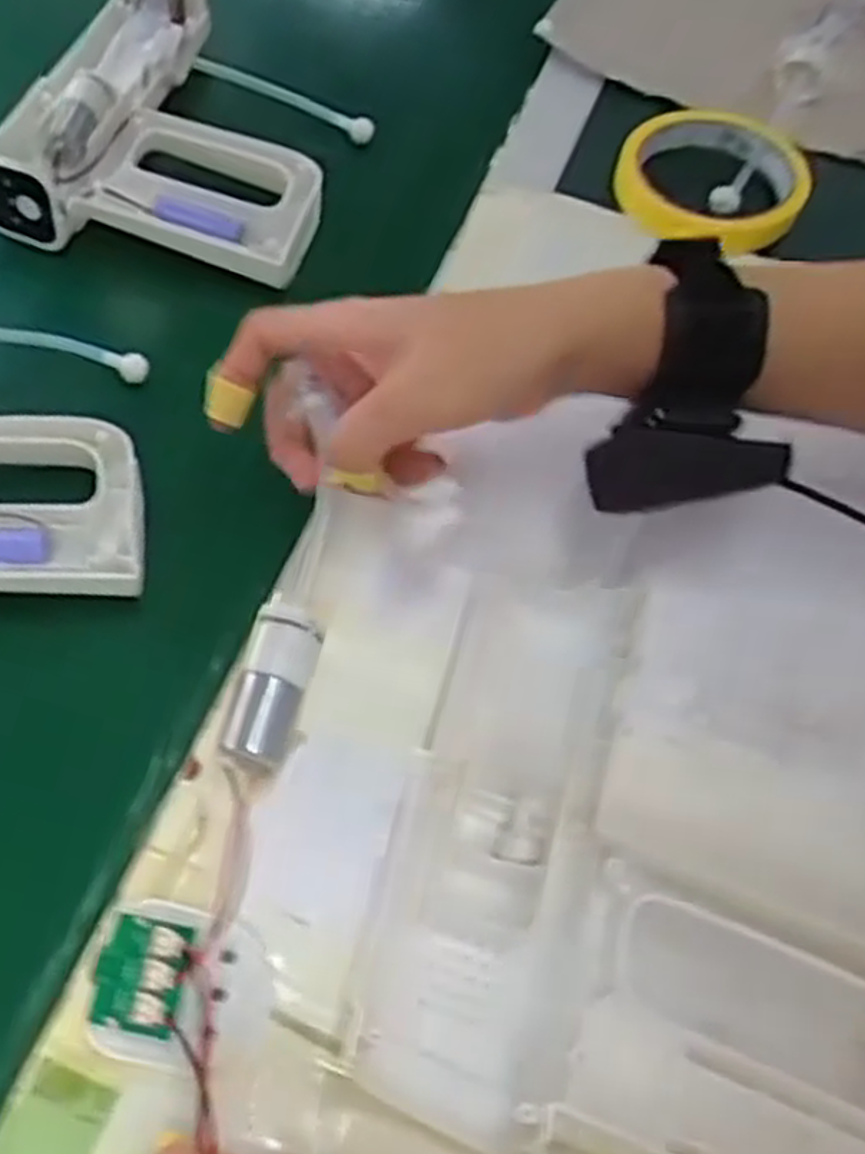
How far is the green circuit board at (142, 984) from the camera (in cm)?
33.6
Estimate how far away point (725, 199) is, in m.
0.530
